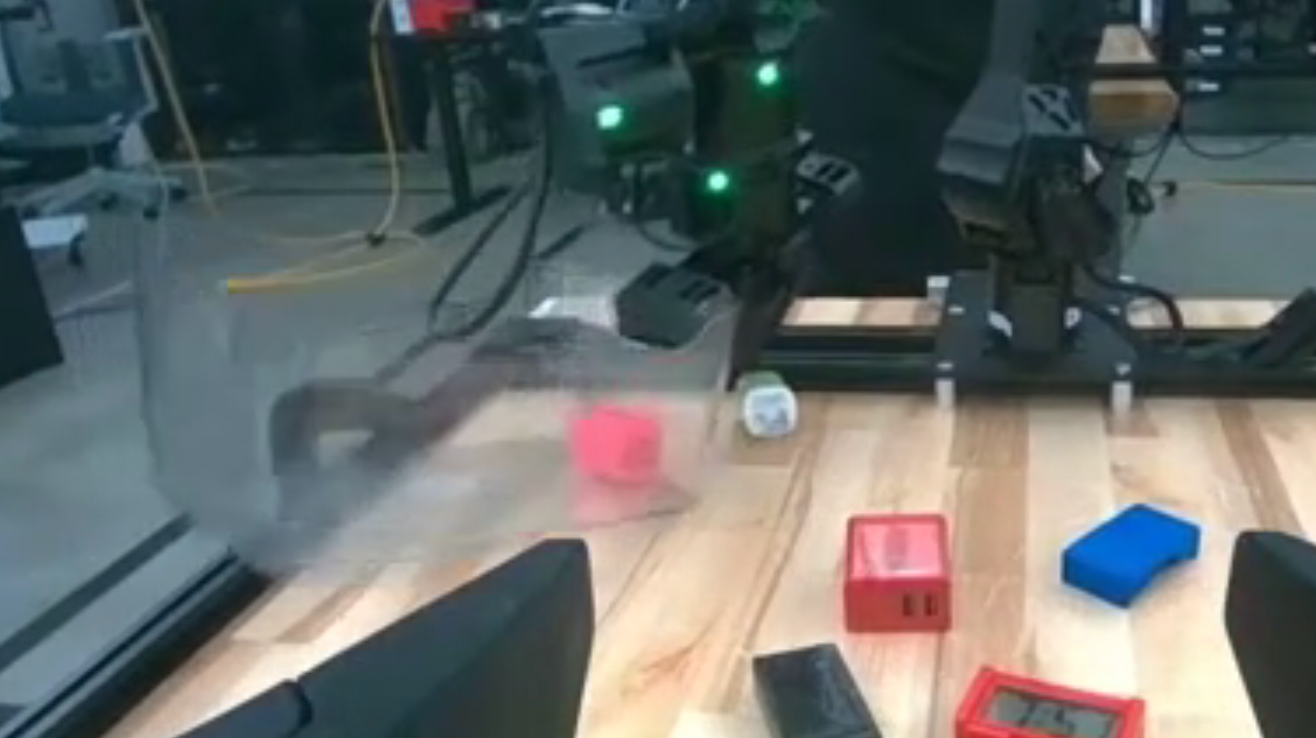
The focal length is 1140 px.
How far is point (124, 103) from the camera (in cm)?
441.3
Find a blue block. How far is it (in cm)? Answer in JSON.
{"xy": [1121, 554], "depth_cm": 51.4}
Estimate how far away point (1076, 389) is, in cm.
70.8
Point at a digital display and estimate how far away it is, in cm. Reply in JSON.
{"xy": [1069, 722], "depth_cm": 41.1}
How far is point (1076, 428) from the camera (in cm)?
67.6
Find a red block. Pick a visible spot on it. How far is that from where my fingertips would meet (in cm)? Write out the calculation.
Where the fingertips would meet: pixel (928, 586), depth ≈ 11.0 cm
Red block: pixel (897, 540), depth ≈ 51.1 cm
Forward = object depth − fingertip depth = 51.1 − 11.0 = 40.1 cm
Right of the fingertips ≈ 2.4 cm
Down from the fingertips ≈ 4.9 cm
Distance = √(forward² + right² + down²) = √(40.1² + 2.4² + 4.9²) = 40.5 cm
